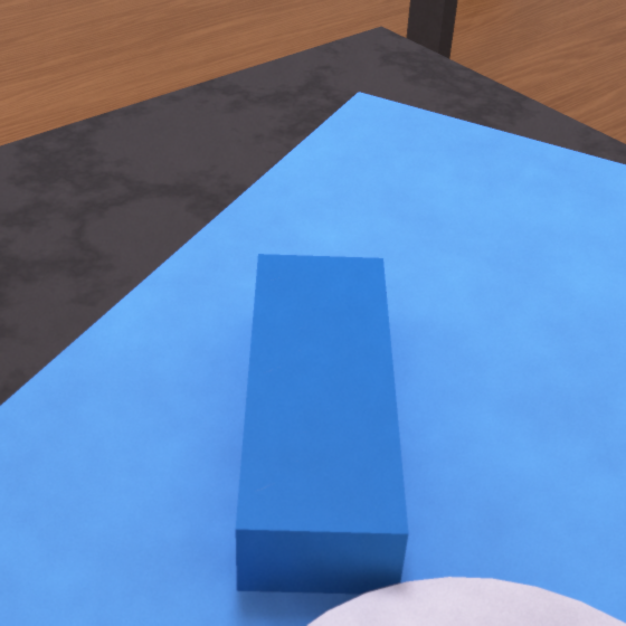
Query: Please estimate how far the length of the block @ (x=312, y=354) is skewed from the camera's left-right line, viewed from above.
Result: About 90°.
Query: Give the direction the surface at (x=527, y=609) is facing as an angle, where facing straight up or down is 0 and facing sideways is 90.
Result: About 11°.
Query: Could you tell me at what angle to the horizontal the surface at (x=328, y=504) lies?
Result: About 0°.
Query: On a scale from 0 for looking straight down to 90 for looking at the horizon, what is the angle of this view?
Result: About 51°.
